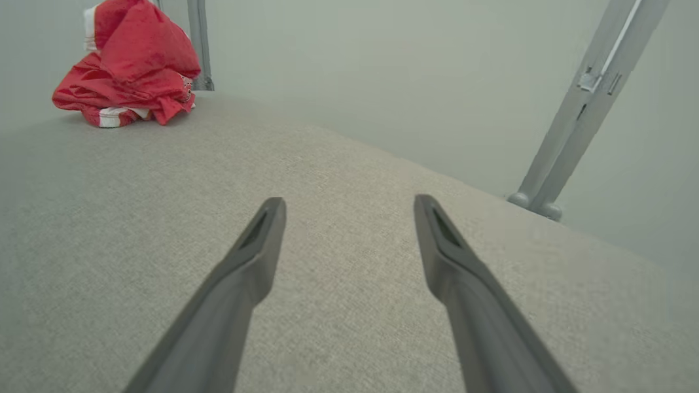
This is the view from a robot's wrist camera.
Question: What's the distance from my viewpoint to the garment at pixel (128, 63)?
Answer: approx. 14.3 inches

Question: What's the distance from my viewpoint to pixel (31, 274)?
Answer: approx. 8.8 inches

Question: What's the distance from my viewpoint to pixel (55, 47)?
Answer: approx. 25.6 inches

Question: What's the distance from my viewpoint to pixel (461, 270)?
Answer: approx. 3.1 inches

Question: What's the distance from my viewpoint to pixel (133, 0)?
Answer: approx. 14.3 inches

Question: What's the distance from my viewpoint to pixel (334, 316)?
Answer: approx. 8.9 inches

